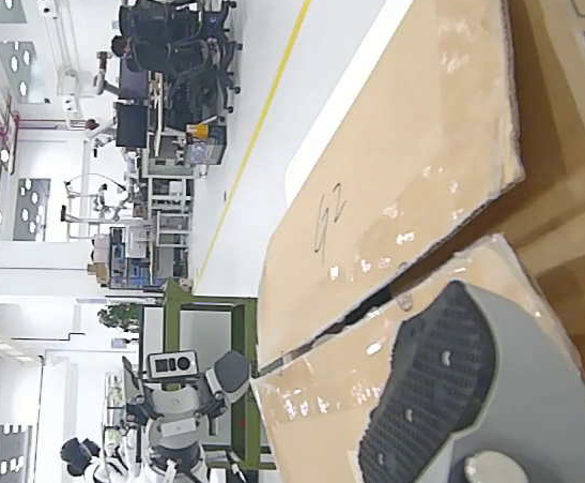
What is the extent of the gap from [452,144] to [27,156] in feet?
24.315

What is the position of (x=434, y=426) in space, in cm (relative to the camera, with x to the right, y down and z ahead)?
(2.2, 3.0, 8.6)

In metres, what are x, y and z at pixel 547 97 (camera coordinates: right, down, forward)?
(0.077, -0.043, 0.179)

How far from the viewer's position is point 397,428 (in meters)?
0.097

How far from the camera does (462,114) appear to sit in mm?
198

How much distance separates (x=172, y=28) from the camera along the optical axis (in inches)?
177.44

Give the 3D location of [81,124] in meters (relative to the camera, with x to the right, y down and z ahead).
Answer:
(-2.814, -1.576, 6.513)

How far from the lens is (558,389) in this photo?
3.27 inches

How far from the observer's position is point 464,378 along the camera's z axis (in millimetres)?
86

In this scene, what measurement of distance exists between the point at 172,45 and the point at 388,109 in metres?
4.722

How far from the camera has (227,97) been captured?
474.5 cm

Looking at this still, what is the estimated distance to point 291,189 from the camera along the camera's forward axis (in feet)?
3.033

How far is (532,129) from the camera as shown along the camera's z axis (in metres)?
0.184

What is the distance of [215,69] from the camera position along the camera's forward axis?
4610 millimetres
